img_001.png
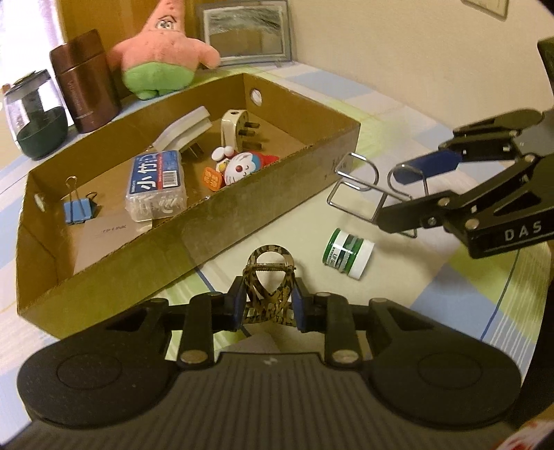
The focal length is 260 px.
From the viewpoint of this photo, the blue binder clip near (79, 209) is 0.235 m away.
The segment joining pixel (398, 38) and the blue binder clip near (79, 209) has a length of 0.577 m.
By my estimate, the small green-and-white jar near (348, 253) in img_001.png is 0.184 m from the camera.
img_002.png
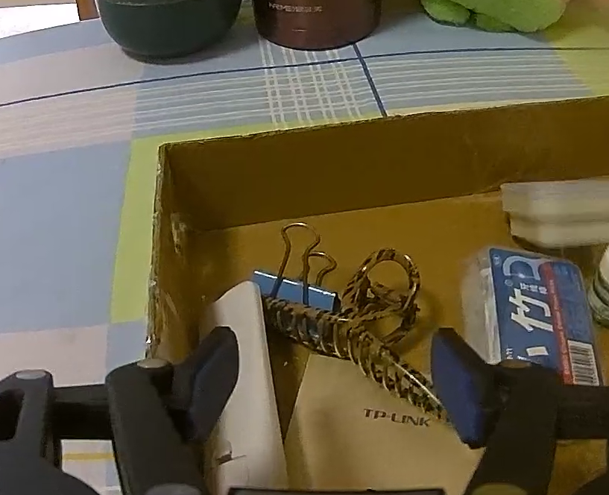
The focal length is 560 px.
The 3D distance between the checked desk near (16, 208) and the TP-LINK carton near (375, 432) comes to 0.260 m.
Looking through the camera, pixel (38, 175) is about 0.346 m away.
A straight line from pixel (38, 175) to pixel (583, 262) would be 0.340 m long.
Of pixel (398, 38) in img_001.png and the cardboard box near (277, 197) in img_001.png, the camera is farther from pixel (398, 38) in img_001.png.
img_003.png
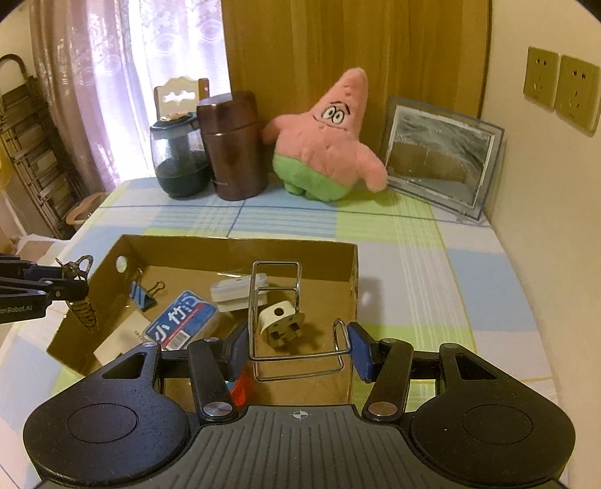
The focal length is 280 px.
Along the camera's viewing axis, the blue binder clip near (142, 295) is 0.337 m out.
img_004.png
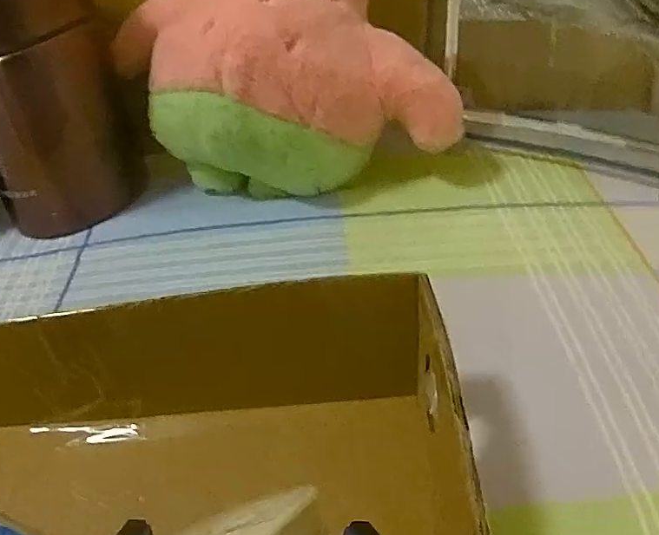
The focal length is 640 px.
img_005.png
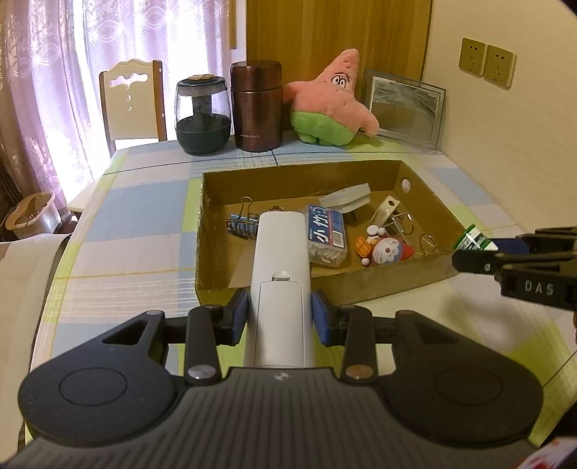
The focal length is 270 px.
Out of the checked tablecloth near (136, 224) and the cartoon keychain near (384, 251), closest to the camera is the cartoon keychain.
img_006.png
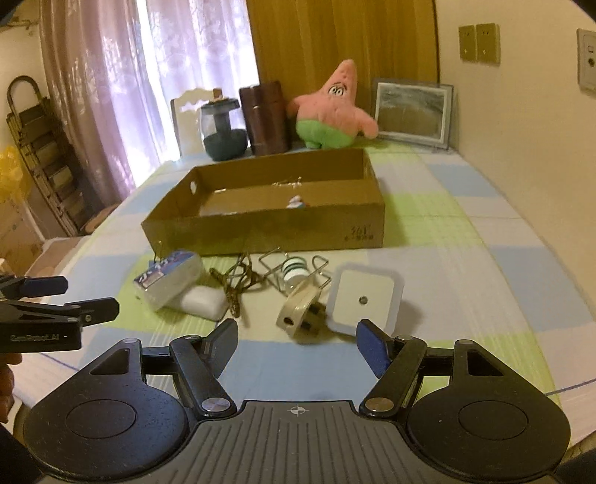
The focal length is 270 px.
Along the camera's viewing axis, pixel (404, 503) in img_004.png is 0.234 m out.
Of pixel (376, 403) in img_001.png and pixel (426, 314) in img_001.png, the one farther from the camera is pixel (426, 314) in img_001.png.
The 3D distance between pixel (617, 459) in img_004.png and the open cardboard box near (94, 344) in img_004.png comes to 0.222 m.
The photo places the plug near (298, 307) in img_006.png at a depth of 0.238 m.
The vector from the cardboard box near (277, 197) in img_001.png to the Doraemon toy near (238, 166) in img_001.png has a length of 0.043 m.
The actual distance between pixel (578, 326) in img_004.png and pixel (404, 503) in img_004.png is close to 0.137 m.
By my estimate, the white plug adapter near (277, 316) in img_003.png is 0.269 m from the camera.
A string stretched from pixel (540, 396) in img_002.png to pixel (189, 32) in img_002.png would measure 0.402 m.
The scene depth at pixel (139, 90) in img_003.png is 1.179 m.
